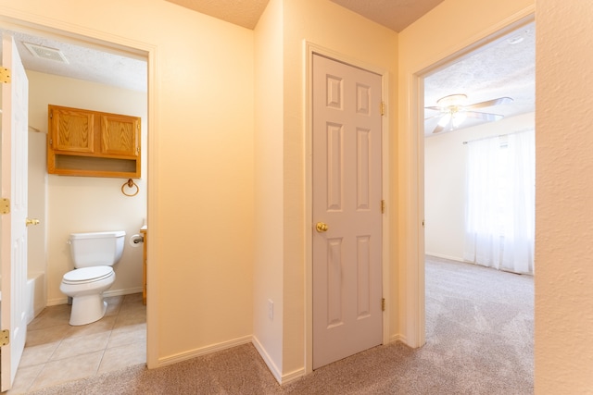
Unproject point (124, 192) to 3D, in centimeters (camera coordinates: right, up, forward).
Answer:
(-202, 5, 287)

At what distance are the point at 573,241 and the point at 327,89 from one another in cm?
148

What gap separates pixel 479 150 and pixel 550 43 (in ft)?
15.3

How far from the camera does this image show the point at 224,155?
182cm

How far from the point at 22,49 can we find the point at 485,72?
439 cm

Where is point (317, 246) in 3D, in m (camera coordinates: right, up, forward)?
(0.14, -0.32, 1.59)

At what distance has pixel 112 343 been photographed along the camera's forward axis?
1872 millimetres

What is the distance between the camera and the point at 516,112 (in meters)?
3.73

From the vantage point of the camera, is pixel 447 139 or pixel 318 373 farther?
pixel 447 139

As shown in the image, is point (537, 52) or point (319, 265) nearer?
point (537, 52)

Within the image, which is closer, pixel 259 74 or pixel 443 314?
pixel 259 74

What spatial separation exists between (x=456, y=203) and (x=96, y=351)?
17.9 ft

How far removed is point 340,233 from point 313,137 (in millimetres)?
674

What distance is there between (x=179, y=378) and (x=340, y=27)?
252 centimetres

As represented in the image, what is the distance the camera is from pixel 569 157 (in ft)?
1.46

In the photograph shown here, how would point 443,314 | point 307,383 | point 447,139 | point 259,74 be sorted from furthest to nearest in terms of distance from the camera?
point 447,139 → point 443,314 → point 259,74 → point 307,383

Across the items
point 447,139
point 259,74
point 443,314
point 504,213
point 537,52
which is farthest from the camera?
point 447,139

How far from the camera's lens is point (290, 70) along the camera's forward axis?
150 centimetres

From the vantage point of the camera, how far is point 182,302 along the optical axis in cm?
167

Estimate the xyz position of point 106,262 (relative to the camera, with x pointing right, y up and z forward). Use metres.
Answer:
(-2.02, -0.69, 2.59)

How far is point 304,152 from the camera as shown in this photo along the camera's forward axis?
5.06 feet

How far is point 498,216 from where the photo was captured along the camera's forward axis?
4016 mm

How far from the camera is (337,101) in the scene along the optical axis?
5.51ft
